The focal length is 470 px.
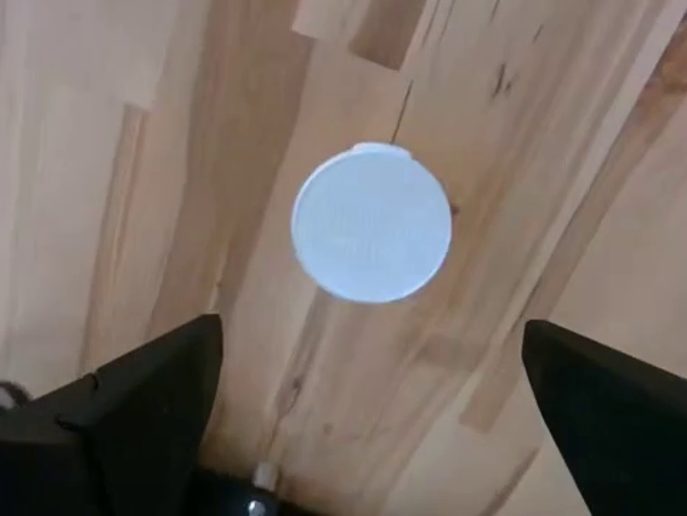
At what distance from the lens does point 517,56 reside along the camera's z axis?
174 millimetres

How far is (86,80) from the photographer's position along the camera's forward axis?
0.602 feet

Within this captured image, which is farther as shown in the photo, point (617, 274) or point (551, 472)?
point (551, 472)

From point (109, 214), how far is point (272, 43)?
0.330 feet

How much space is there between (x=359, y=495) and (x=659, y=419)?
20.4 cm

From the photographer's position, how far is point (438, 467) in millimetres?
234

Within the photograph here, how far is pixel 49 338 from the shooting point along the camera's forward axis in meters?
0.222

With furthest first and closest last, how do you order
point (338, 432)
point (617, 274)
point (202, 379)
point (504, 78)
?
point (338, 432)
point (617, 274)
point (504, 78)
point (202, 379)

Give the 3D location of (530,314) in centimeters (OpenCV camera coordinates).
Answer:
(8.3, 2.5, 20.6)

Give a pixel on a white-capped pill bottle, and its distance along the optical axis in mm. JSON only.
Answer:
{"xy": [372, 224], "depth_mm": 130}

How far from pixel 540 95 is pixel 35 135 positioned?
20.5 cm

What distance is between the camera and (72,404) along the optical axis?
0.063 metres

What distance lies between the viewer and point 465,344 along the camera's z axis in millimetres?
212

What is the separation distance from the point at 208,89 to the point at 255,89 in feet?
0.062

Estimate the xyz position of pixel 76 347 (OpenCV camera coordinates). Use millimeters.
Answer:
(-130, 44, 222)

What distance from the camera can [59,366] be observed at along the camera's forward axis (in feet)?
0.742

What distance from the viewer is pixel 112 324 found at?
217 millimetres

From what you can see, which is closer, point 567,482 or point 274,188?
point 274,188
